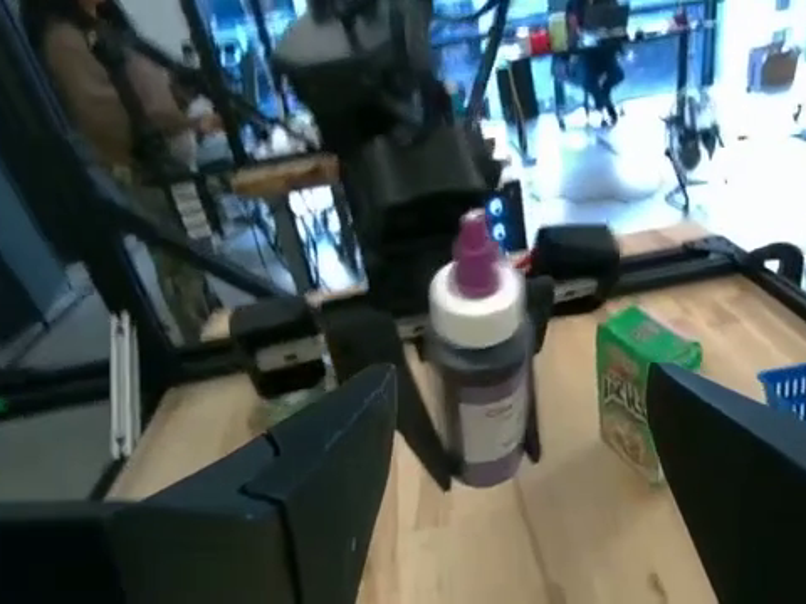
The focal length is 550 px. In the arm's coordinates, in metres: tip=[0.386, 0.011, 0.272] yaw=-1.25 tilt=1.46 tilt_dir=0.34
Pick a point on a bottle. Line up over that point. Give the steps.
Bottle: at (484, 363)
Spot straight below the gripper: below the image
Gap right in the image ~ -0.015 m
Gap up in the image ~ 0.051 m
Image right, in the arm's axes = (cos(yaw), sin(yaw)) = (cos(-1.25), sin(-1.25)) = (0.315, -0.949)
Image up, in the arm's axes = (-sin(yaw), cos(yaw)) = (0.949, 0.315)
Move = gap right * image right + gap up * image up = -0.015 * (0.315, -0.949) + 0.051 * (0.949, 0.315) = (0.044, 0.030) m
New position = tip + move = (0.386, 0.011) + (0.044, 0.030) = (0.430, 0.041) m
Distance to move = sqrt(0.044**2 + 0.030**2) = 0.053 m
Lined up before the move (within 0.02 m)? 0.053 >= 0.02, so no
